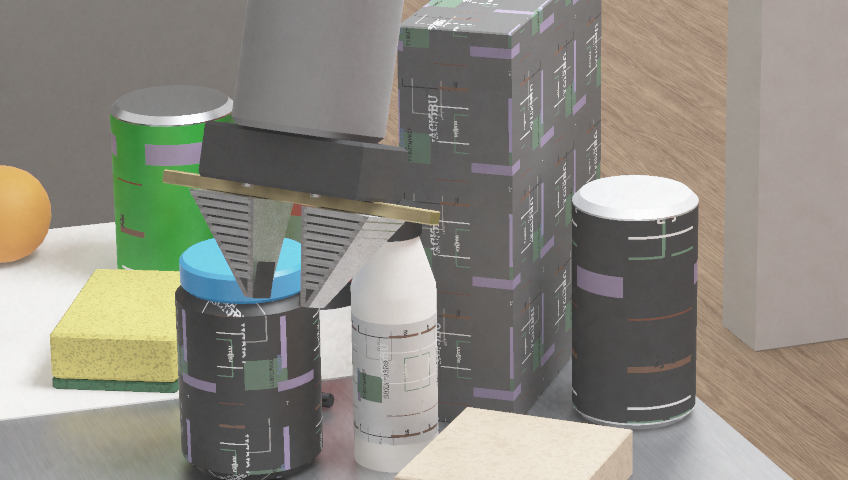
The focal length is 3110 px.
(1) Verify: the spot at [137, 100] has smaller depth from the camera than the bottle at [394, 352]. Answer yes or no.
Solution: No
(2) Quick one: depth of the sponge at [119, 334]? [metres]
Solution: 1.69 m
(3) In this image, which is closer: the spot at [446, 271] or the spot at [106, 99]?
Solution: The spot at [446, 271]
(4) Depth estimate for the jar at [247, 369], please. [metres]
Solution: 1.55 m
